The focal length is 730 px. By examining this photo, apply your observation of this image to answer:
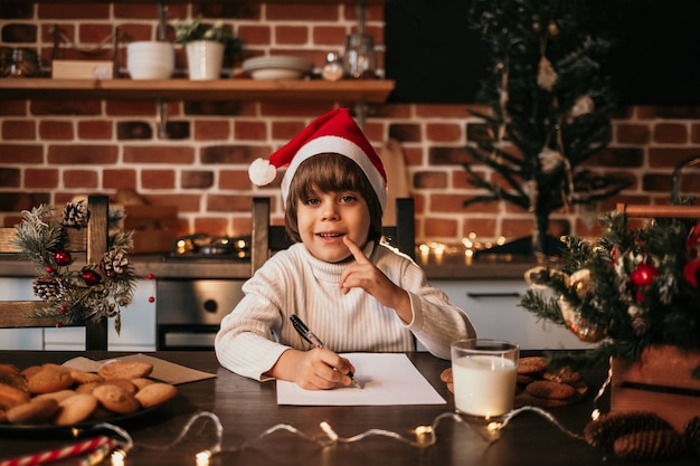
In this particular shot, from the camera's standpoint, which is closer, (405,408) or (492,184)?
(405,408)

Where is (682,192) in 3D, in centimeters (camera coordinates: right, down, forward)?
(120, -15, 264)

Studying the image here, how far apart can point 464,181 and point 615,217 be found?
1805mm

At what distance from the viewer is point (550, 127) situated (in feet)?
7.29

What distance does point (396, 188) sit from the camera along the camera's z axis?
8.33ft

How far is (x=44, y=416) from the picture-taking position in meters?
0.76

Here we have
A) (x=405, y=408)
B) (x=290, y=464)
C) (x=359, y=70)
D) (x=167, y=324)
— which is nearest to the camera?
(x=290, y=464)

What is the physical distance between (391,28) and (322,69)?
284 millimetres

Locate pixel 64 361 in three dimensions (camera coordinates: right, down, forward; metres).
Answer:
(-0.45, 0.20, 1.15)

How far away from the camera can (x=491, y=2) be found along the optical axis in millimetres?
2453

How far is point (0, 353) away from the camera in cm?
121

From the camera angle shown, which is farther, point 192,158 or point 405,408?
point 192,158

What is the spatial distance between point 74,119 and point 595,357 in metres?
2.25

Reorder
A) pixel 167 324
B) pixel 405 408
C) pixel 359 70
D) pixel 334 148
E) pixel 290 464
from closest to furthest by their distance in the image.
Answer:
1. pixel 290 464
2. pixel 405 408
3. pixel 334 148
4. pixel 167 324
5. pixel 359 70

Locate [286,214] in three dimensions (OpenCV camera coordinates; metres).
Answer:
(-0.13, -0.04, 1.53)

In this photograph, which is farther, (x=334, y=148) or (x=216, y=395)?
(x=334, y=148)

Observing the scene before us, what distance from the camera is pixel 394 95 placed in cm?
260

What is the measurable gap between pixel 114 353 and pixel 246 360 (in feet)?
0.89

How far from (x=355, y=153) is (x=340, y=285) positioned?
0.36 meters

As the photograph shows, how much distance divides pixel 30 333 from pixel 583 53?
184cm

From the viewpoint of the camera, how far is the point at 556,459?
2.36 feet

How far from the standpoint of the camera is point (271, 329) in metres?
1.41

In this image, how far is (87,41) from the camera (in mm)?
2564
